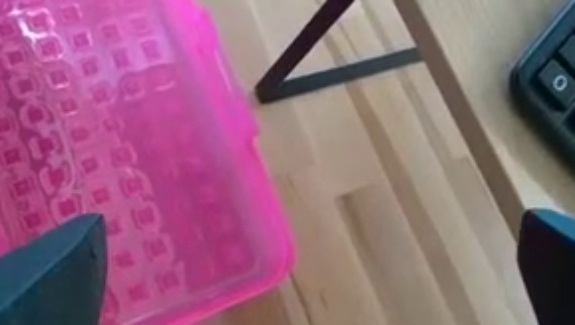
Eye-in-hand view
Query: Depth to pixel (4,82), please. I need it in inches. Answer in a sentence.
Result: Its depth is about 12.9 inches.
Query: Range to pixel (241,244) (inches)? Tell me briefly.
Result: About 13.8 inches.
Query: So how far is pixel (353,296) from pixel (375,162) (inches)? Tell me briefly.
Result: Straight line: 3.4 inches.
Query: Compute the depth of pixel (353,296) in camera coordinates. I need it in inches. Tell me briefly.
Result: 14.7 inches from the camera.
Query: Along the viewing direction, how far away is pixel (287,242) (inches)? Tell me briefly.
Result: 14.2 inches.
